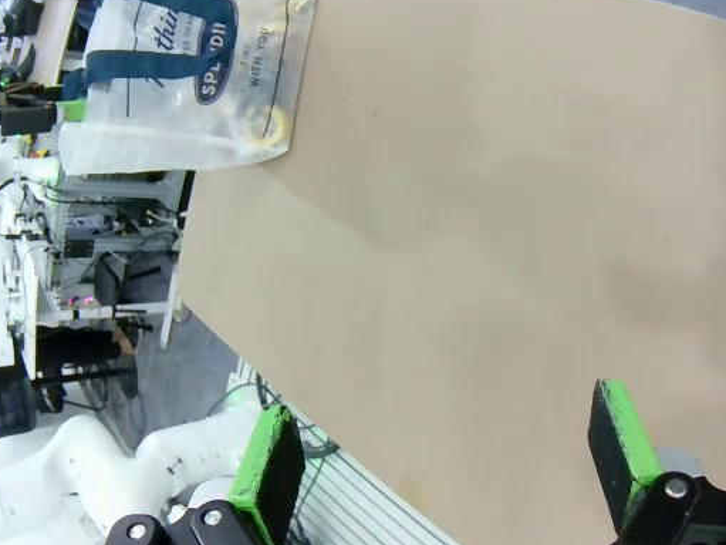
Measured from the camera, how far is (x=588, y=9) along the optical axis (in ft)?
1.371

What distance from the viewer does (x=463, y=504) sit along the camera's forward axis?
20.35 inches

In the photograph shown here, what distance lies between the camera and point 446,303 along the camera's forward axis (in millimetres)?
532

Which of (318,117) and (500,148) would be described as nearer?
(500,148)

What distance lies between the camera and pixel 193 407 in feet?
7.557

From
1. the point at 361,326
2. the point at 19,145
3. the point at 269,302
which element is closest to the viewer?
the point at 361,326

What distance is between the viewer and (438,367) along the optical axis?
0.539 metres

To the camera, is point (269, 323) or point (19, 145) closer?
point (269, 323)

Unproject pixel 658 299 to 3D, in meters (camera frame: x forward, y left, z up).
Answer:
(0.389, -0.251, -0.022)

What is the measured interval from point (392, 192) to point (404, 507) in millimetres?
510

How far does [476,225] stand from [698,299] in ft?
0.749

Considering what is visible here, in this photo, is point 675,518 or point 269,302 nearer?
point 675,518

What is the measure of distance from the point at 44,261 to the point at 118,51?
1633 mm

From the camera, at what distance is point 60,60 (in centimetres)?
151.3

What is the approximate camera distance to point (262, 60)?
63.4 centimetres

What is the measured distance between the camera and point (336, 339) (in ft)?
2.091

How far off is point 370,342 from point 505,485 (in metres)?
0.226

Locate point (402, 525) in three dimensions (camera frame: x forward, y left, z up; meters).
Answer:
(0.776, -0.062, -0.416)

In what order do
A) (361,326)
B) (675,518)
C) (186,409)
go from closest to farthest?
(675,518)
(361,326)
(186,409)

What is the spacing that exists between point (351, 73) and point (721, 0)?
3.568ft

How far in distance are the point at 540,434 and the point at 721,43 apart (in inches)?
15.86

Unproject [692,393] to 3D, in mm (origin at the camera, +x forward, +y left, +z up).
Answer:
(366, -279, -102)

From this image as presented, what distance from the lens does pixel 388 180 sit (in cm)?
58.1
